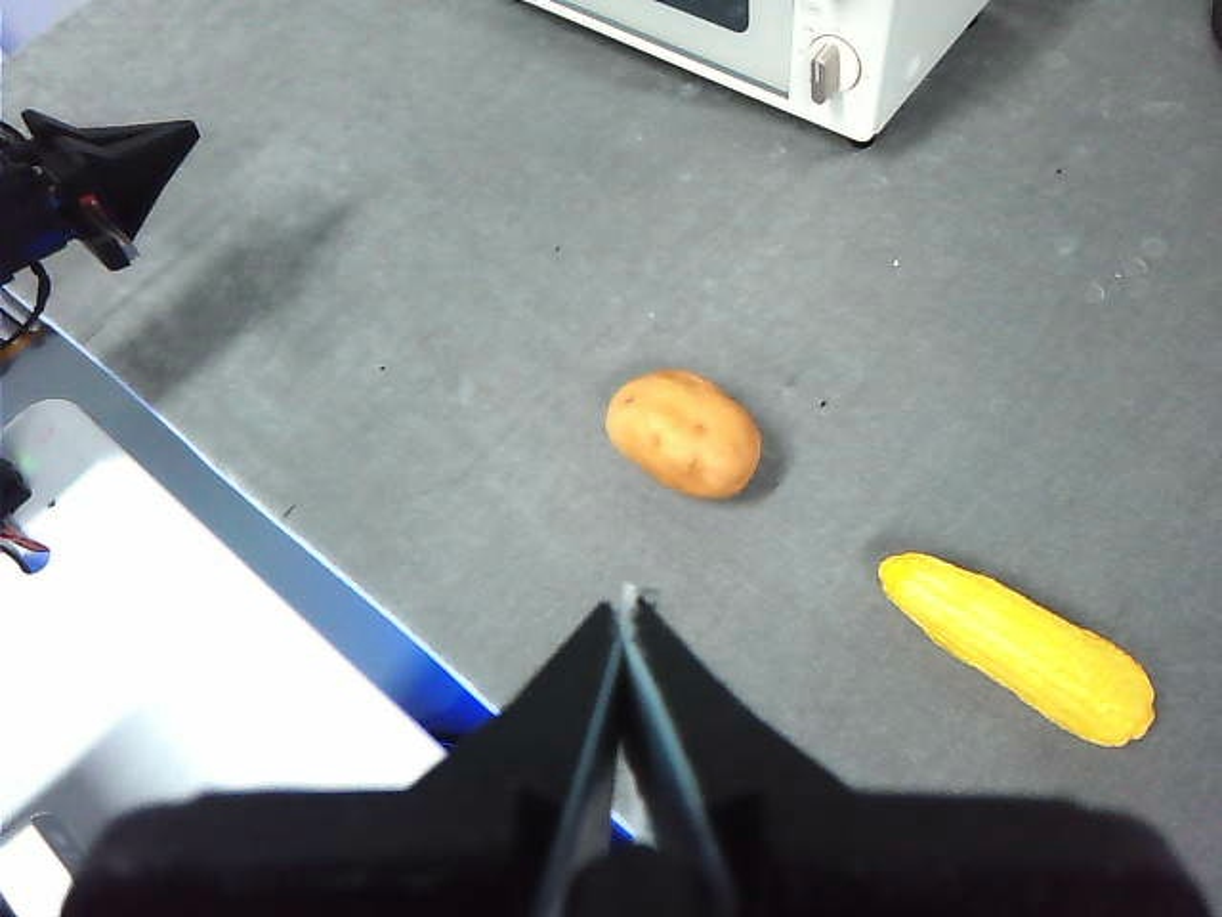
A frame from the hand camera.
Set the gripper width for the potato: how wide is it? 6.0cm
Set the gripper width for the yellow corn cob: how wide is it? 4.1cm
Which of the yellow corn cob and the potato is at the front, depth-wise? the yellow corn cob
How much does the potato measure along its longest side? 8.7cm
